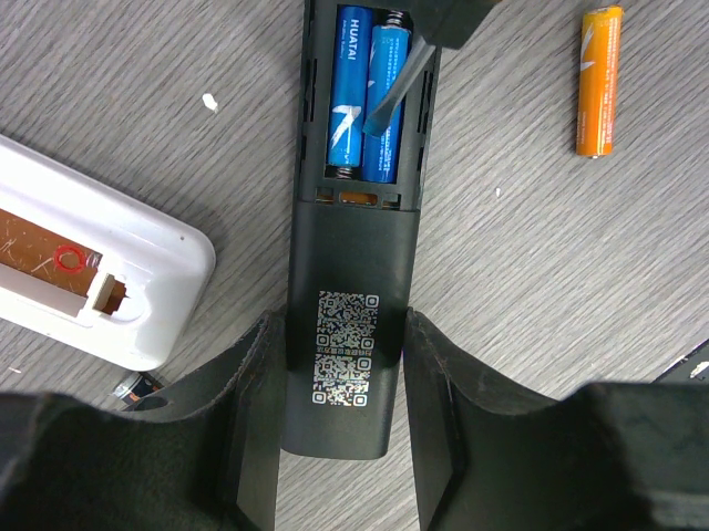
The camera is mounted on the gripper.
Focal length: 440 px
Sideways distance, fingertips to the blue battery at (352, 43)? (in centimetres) Use a full sentence. The lateral shift required before the jaws line up with the blue battery at (352, 43) is 0.3 cm right.
Sideways distance, fingertips to the orange battery at (602, 22)? (in centimetres) Use a full sentence. The lateral shift required before the jaws line up with the orange battery at (602, 22) is 7.7 cm right.
